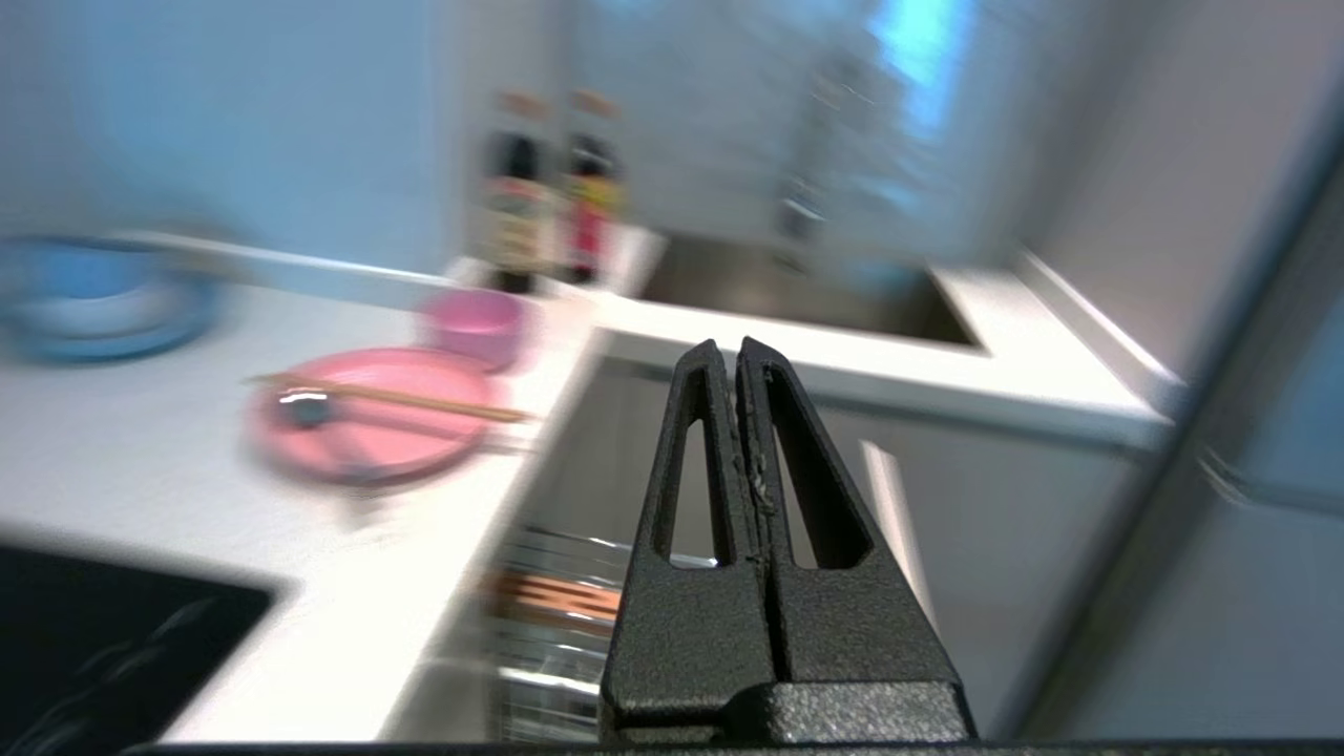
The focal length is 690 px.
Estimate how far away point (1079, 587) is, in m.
0.964
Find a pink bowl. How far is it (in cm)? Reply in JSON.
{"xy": [474, 316], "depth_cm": 75.0}
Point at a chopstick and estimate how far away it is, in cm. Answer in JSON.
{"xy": [478, 411], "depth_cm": 62.7}
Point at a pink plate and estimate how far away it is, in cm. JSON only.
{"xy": [413, 439], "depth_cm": 59.6}
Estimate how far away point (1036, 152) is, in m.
1.185
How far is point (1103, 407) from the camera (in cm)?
79.3
